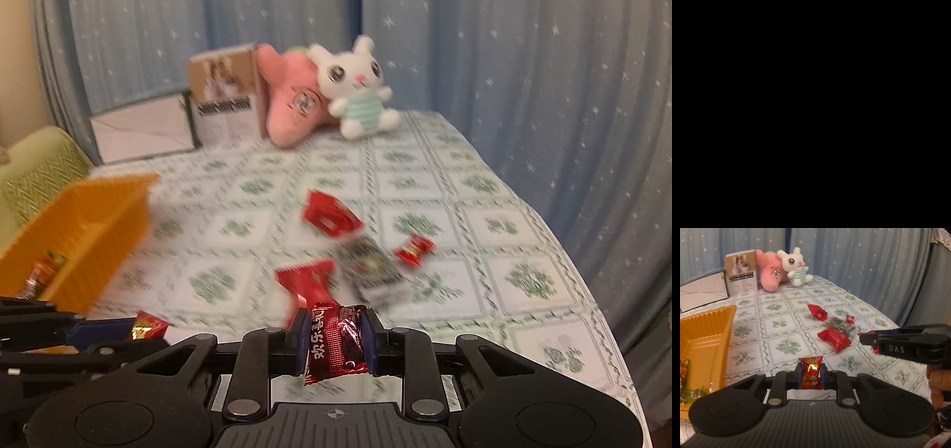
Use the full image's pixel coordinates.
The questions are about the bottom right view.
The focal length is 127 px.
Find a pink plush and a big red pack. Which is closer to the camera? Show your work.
Pink plush: pixel (770, 273), depth: about 48.3 cm
Big red pack: pixel (833, 339), depth: about 27.2 cm
Depths: 27.2 < 48.3
Closer to the camera: big red pack
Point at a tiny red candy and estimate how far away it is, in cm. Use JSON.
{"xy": [849, 318], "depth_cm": 35.5}
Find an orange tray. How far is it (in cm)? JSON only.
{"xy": [707, 336], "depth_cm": 26.3}
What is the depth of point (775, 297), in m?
0.45
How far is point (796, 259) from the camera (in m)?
0.48
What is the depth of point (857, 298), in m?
0.50
